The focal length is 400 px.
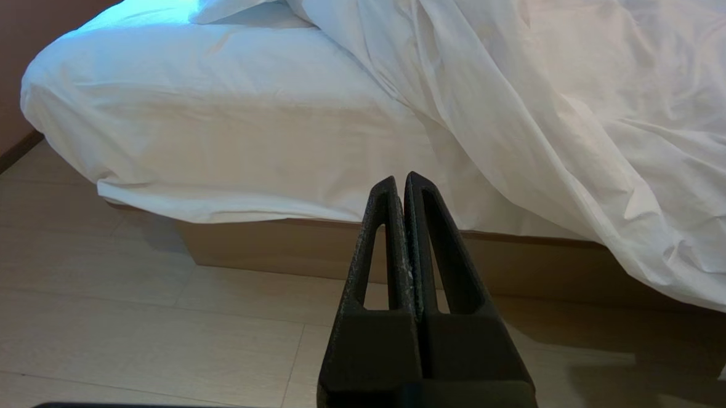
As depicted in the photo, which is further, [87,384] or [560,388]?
[87,384]

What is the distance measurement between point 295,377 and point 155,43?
707 mm

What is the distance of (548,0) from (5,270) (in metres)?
1.46

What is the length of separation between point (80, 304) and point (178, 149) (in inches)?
23.35

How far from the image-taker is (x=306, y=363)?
0.87 m

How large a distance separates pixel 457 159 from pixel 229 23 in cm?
50.1

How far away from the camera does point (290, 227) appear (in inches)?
35.15

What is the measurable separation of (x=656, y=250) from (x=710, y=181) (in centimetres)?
12.8

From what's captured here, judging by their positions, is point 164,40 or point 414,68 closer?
point 414,68

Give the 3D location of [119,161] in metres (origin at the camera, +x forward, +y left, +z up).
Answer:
(0.747, 0.453, 0.080)

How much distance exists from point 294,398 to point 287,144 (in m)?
0.52

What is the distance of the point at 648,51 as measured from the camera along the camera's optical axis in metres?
0.54

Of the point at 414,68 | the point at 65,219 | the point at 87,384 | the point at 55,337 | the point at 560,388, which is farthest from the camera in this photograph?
the point at 65,219

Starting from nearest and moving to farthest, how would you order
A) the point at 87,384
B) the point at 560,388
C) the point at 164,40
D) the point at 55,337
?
the point at 164,40 → the point at 560,388 → the point at 87,384 → the point at 55,337

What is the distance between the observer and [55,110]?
2.360 feet

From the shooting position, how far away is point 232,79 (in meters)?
0.65

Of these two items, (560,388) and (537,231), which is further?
(560,388)

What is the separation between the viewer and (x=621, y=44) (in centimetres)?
55.9

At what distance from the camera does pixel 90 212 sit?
4.012ft

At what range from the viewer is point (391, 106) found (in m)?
0.60

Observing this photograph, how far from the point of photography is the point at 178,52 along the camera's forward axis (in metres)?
0.69

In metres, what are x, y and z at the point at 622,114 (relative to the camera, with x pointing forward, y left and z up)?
(0.519, -0.342, 0.118)

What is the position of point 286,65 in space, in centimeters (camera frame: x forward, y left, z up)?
(64.1, 12.2, 22.2)
